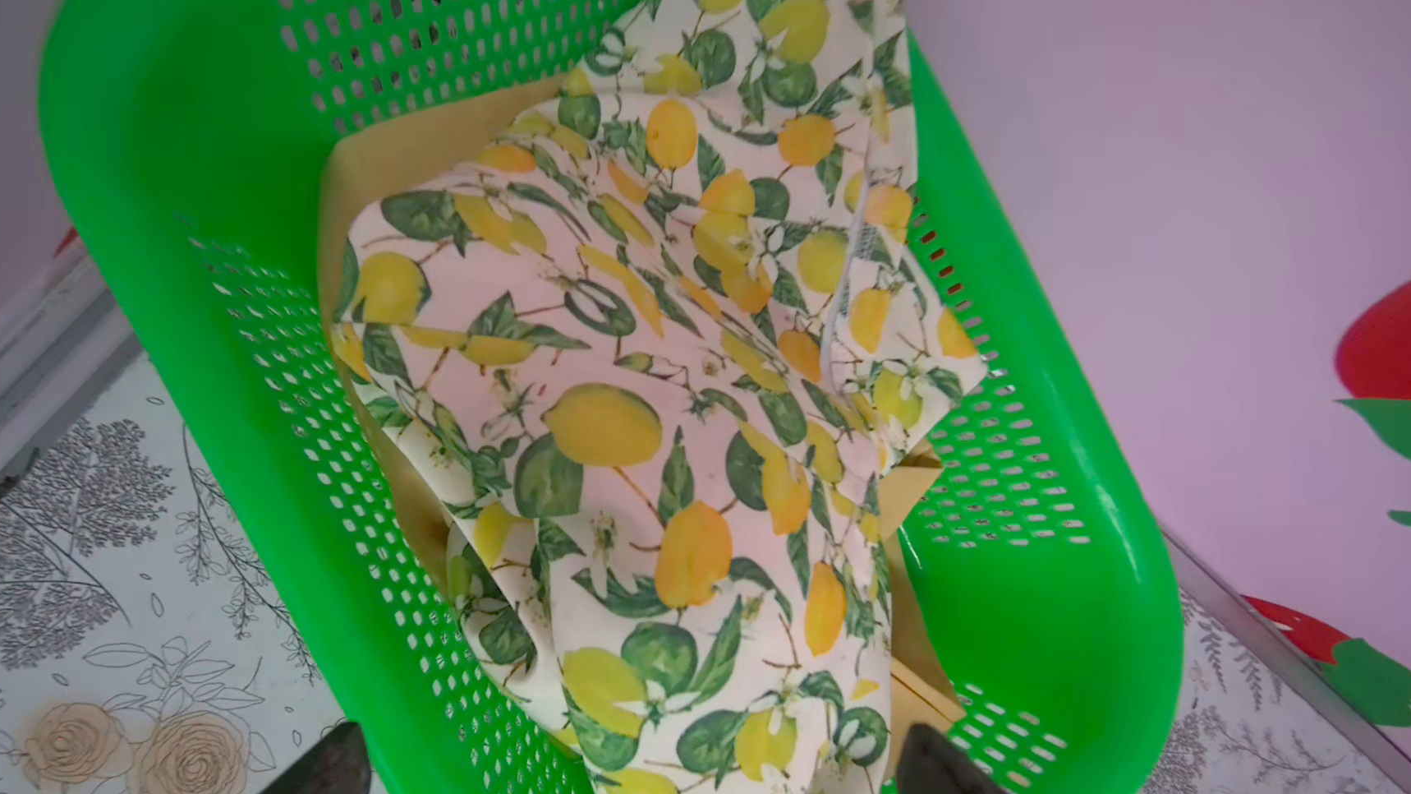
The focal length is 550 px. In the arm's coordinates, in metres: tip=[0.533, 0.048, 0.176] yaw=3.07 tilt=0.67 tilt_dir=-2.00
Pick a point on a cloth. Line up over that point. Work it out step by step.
Cloth: at (650, 343)
Where the gripper would land: (596, 679)
Gap right in the image: about 0.014 m
Gap up in the image: about 0.079 m
Image right, in the arm's axes = (cos(yaw), sin(yaw)) = (cos(3.07), sin(3.07)) = (-0.997, 0.072)
Image up, in the arm's axes = (-sin(yaw), cos(yaw)) = (-0.072, -0.997)
Move = gap right * image right + gap up * image up = 0.014 * (-0.997, 0.072) + 0.079 * (-0.072, -0.997) = (-0.020, -0.078) m
Target = tip + move = (0.533, 0.048) + (-0.020, -0.078) = (0.513, -0.030) m
Distance to move = sqrt((-0.020)^2 + (-0.078)^2) = 0.081 m
Lined up to begin with (within 0.02 m)? 0.081 >= 0.02, so no
